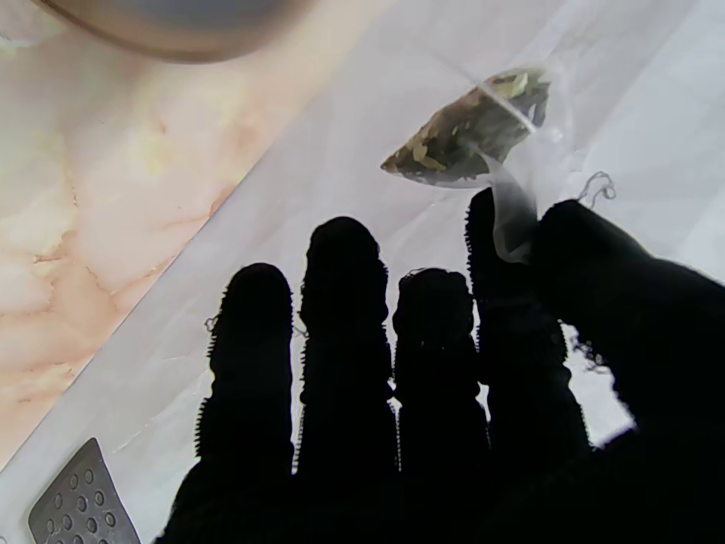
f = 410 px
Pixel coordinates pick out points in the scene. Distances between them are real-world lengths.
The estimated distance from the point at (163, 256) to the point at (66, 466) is 0.18 meters.
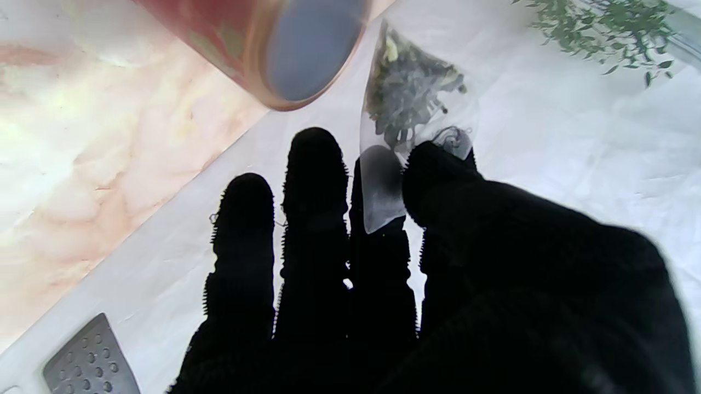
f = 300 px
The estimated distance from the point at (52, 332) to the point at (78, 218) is 0.15 meters.
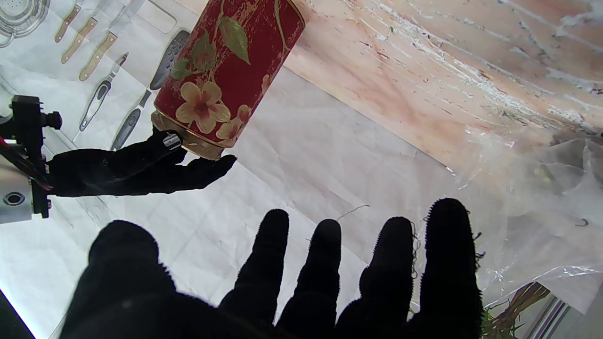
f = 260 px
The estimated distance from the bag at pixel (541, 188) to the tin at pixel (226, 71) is 0.27 meters.
